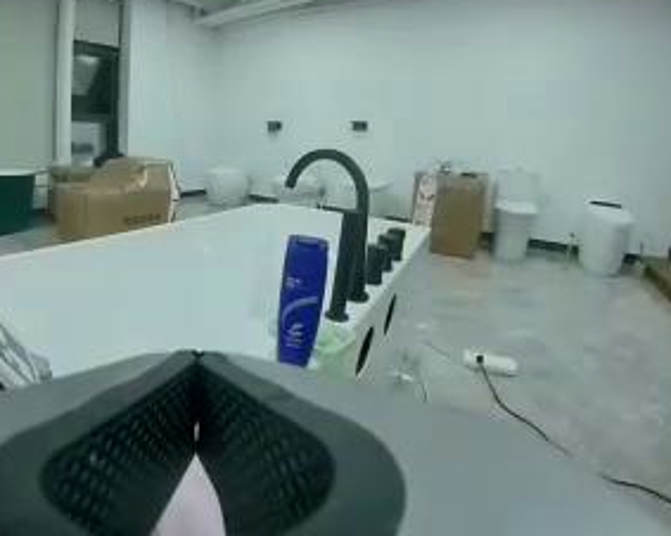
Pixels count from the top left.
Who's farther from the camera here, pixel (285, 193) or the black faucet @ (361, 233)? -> Pixel (285, 193) sits farther back.
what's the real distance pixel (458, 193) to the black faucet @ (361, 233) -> Estimated: 257 cm.
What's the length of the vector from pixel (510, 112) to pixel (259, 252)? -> Estimated: 296 cm.
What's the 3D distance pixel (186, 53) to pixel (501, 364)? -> approx 460 cm
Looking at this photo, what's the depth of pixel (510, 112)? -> Around 326 cm.
